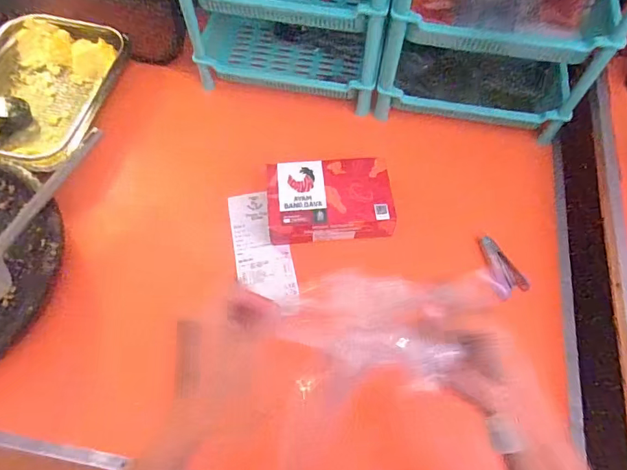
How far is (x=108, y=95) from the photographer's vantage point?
29.11 inches

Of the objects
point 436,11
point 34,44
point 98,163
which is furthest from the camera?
point 34,44

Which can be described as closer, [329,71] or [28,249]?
[28,249]

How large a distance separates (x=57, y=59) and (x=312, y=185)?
1.768 ft

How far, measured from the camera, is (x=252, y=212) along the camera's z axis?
681mm

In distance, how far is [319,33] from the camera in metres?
0.789

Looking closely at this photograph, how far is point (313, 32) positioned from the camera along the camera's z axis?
786mm

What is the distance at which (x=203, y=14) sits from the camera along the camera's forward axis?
0.746 m

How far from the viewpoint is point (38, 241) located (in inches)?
23.33

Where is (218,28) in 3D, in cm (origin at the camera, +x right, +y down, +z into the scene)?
(-16.0, -35.1, 75.9)

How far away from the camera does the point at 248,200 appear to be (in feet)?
2.253

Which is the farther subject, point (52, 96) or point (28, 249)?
point (52, 96)

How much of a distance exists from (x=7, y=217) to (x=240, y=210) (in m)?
0.315

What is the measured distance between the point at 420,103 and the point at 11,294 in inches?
25.57

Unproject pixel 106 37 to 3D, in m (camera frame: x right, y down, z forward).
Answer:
(-0.367, -0.352, 0.799)

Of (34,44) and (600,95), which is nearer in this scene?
(600,95)

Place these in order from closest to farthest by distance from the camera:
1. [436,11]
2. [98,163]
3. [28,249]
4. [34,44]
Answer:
1. [28,249]
2. [436,11]
3. [98,163]
4. [34,44]

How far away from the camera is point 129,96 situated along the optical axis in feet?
2.491

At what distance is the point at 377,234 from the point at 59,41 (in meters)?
0.650

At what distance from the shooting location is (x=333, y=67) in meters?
0.795

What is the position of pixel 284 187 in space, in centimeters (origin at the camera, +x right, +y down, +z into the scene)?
(-4.0, -6.7, 63.3)

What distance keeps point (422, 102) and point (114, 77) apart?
1.672 feet

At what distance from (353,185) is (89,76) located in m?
0.536
